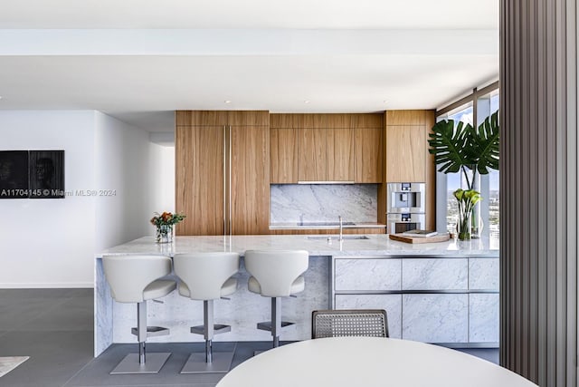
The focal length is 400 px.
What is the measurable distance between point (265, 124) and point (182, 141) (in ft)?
4.01

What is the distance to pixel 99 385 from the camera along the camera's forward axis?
2.81 meters

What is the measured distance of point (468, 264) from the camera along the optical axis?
330 centimetres

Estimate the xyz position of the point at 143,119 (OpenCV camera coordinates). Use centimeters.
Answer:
(-238, -121, 646)

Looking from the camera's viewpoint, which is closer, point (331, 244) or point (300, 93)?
point (331, 244)

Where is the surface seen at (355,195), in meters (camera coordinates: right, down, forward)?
(1.09, 0.03, 6.52)

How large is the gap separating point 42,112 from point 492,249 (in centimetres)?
602

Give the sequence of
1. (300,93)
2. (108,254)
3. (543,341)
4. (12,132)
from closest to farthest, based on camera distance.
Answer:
(543,341), (108,254), (300,93), (12,132)

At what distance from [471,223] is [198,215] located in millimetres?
3618

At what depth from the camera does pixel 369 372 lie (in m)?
1.31

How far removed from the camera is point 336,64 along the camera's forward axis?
3.66 meters

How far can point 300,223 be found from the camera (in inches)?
255

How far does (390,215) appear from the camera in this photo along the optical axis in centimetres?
590

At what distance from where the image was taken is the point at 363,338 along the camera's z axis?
167 cm

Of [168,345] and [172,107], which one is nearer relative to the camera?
[168,345]

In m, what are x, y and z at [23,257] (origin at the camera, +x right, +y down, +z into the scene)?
(-3.87, 0.94, 5.78)

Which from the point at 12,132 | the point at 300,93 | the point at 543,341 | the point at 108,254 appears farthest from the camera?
the point at 12,132

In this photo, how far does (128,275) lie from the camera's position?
2918mm

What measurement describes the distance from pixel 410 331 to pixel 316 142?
11.4 ft

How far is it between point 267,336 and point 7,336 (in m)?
2.50

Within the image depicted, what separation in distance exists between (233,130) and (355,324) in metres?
4.25

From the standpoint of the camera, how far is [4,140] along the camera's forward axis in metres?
5.75
